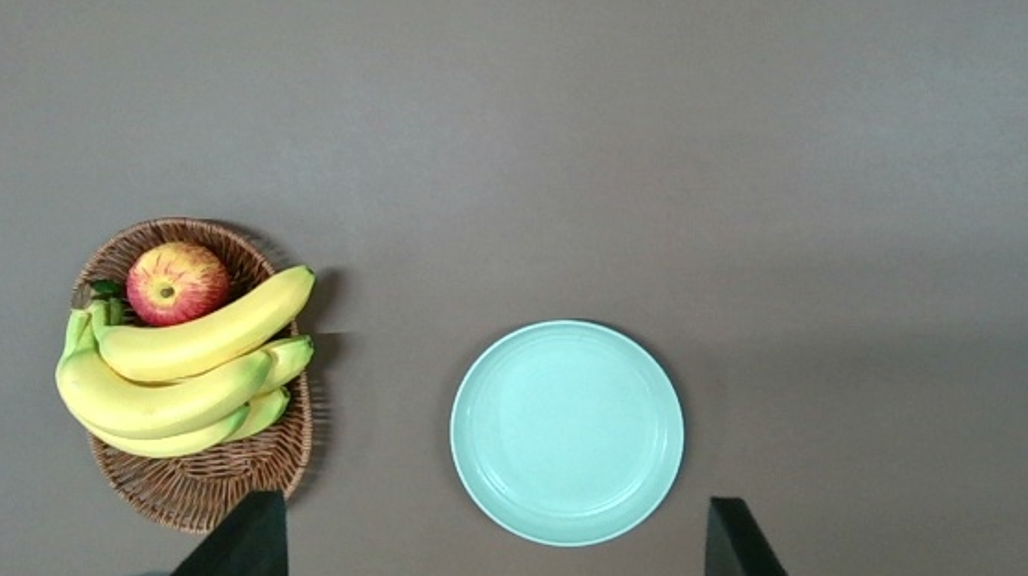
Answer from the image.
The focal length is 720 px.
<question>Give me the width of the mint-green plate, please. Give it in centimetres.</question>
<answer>19.8 cm</answer>
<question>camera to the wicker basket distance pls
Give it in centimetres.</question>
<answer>64.3 cm</answer>
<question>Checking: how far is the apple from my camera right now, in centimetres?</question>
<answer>56.8 cm</answer>
